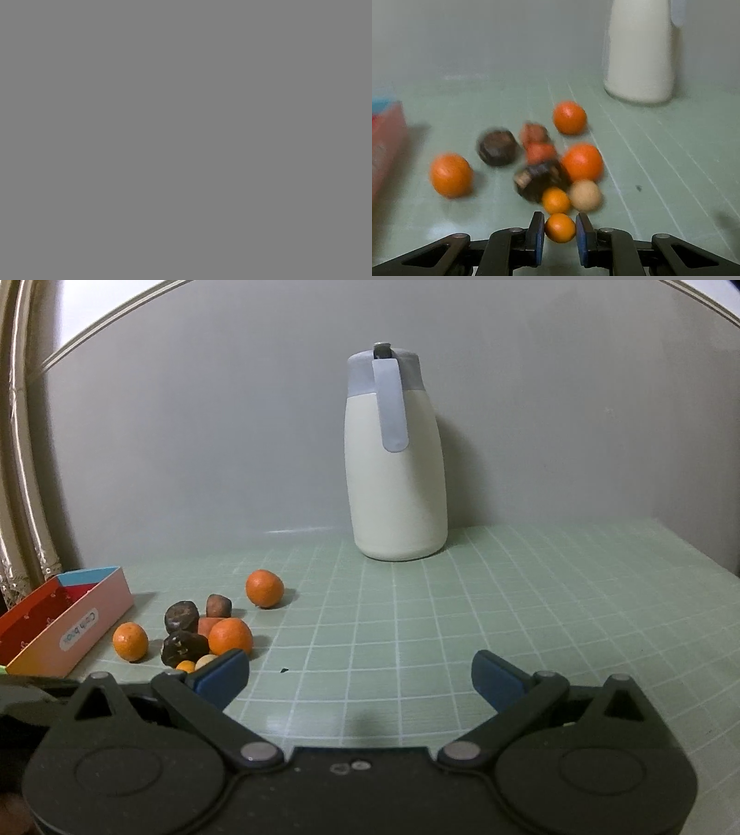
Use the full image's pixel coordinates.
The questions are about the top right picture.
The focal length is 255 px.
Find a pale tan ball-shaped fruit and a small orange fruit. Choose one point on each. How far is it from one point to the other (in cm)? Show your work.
Pale tan ball-shaped fruit: pixel (585, 195), depth ≈ 18.8 cm
Small orange fruit: pixel (560, 228), depth ≈ 13.5 cm
Gap in the image plane ≈ 2.1 cm
Depth gap = 18.8 - 13.5 = 5.3 cm
Distance = √(gap in the image plane² + depth gap²) = √(2.1² + 5.3²) = 5.7 cm
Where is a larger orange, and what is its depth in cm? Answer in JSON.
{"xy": [582, 161], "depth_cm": 21.1}
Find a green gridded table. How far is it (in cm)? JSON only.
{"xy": [680, 161], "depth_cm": 27.1}
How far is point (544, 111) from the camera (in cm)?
36.1
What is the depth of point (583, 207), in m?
0.19
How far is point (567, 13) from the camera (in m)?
0.42
